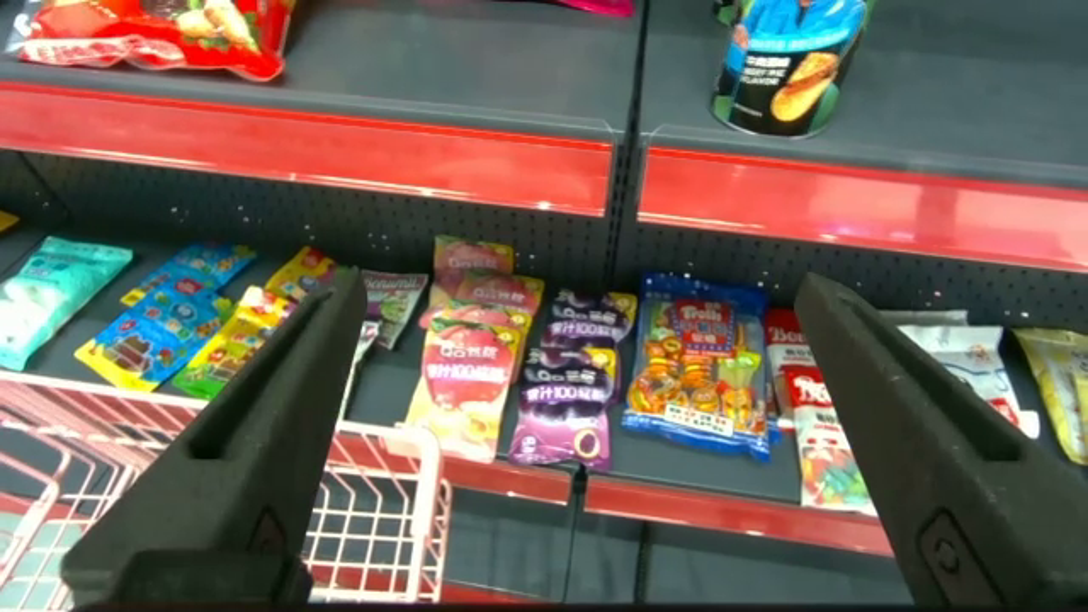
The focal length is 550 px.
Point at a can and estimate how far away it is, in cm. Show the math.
Pixel: (794, 39)
Opposite edges: (728, 47), (845, 74)
Size in pixels = sqrt((845 - 728)**2 + (74 - 47)**2) = 120 px
Physical size ~ 6.0 cm
Distance from the camera = focal length * physical size / size in pixels = 550 * 6.0 / 120 = 27.5 cm
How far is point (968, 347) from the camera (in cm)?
65.9
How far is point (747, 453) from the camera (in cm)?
61.4
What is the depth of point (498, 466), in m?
0.612
